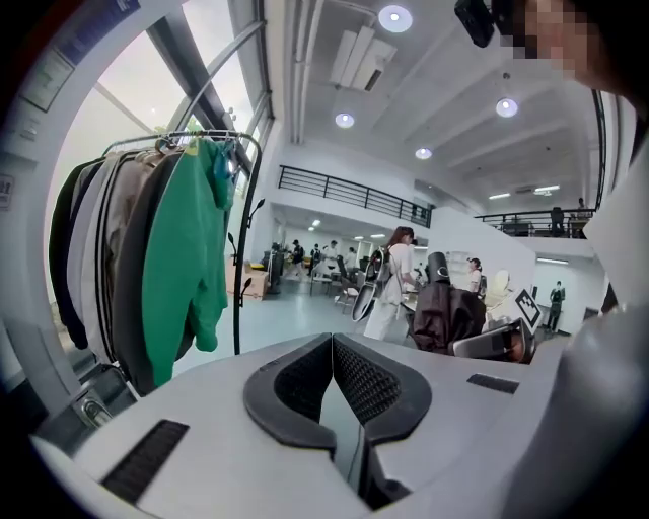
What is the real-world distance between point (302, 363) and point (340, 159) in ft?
18.885

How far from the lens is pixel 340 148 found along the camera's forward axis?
4579mm

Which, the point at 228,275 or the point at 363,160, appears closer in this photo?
the point at 228,275

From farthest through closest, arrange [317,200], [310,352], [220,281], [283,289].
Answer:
[317,200] > [283,289] > [220,281] > [310,352]

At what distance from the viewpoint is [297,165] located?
452.3 centimetres

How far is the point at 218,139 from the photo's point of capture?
42.9cm

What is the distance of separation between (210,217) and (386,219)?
5.600 m

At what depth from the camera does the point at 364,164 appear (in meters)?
4.783

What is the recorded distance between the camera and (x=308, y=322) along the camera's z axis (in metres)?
2.237

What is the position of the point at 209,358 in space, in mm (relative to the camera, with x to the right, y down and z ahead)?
(-1142, 961, 1116)

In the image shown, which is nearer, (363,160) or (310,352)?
(310,352)

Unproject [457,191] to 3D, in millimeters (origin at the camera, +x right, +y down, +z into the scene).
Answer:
(5326, -2800, 4829)

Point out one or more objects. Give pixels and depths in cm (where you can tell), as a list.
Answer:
- coat rack (240, 257): 48.5 cm
- green jacket (183, 265)

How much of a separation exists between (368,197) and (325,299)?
149.25 inches

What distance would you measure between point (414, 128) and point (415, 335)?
5677mm

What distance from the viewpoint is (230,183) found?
1.479ft

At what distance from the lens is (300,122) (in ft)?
11.659

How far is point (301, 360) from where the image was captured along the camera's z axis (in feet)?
0.239
